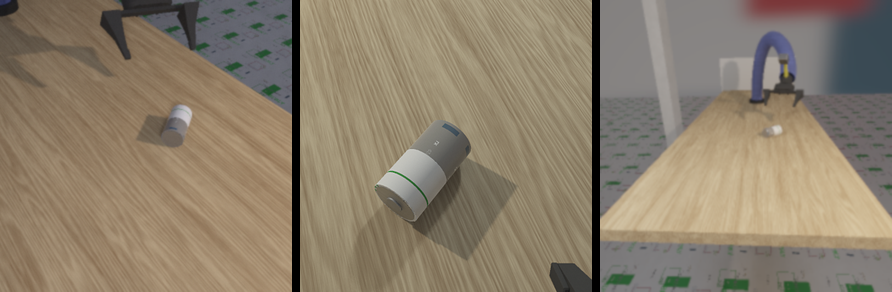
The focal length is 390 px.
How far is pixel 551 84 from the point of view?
0.320 m

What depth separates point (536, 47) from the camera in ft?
1.129

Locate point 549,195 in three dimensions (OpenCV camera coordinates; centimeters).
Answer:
(7.0, 3.3, 26.4)

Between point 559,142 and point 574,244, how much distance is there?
0.077 m

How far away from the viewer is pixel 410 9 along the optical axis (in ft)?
1.200

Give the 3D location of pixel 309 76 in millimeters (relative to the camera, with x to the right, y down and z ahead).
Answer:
(-111, -57, 313)

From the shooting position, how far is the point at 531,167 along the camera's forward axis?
0.275 meters

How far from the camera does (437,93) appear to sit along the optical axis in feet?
1.015

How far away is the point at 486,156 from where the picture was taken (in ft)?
0.914

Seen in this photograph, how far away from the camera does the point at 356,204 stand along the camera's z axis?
0.253 meters

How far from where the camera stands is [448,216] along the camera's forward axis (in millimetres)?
251

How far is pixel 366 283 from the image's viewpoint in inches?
8.87

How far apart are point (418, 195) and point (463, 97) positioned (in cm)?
10.9

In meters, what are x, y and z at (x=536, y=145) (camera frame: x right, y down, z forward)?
(0.066, -0.001, 0.286)
